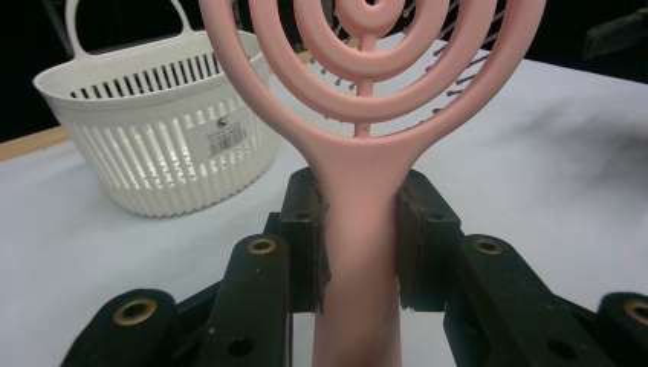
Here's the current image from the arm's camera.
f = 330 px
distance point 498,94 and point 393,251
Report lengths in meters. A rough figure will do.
0.41
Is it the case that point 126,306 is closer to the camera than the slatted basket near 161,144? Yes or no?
yes
